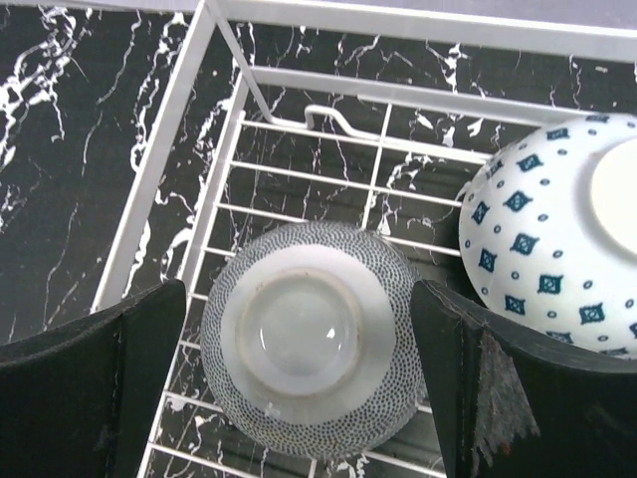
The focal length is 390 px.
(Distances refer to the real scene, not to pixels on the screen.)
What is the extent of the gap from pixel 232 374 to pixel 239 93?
0.159 metres

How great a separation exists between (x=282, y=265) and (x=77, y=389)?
90mm

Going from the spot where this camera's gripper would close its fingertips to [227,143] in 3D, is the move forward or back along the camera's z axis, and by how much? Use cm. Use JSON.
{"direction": "forward", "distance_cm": 7.6}

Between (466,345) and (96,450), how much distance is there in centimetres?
9.0

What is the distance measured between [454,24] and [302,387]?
0.153 meters

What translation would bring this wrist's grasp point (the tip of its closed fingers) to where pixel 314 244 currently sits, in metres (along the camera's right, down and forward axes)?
(0.006, -0.016, 0.011)

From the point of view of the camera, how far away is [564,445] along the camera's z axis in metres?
0.064

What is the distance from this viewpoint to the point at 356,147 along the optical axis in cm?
26.8

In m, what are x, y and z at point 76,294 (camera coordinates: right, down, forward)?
(-0.171, 0.036, 0.273)

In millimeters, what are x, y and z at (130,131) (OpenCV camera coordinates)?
(-144, -85, 297)

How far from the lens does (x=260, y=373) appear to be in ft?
0.465

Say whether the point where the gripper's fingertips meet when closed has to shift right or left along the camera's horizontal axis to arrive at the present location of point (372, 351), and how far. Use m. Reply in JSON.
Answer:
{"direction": "right", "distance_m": 0.028}

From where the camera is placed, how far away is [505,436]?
0.079 metres

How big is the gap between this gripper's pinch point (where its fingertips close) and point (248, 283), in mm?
24

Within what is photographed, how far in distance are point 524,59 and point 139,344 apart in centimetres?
29.0

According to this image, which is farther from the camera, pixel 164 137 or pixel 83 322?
pixel 164 137

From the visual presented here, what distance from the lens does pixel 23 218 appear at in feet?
0.963

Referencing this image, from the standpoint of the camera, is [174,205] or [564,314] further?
[174,205]

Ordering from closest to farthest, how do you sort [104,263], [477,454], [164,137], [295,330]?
[477,454] < [295,330] < [164,137] < [104,263]

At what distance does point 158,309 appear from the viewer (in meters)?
0.122

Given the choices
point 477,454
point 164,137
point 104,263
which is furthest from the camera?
point 104,263

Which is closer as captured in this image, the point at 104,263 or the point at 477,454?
the point at 477,454

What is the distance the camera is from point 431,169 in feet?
0.842

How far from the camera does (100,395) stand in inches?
3.45

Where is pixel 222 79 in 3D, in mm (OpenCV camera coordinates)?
(-74, -124, 296)

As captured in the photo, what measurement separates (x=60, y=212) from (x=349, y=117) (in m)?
0.226

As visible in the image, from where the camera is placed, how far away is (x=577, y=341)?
16.0 cm
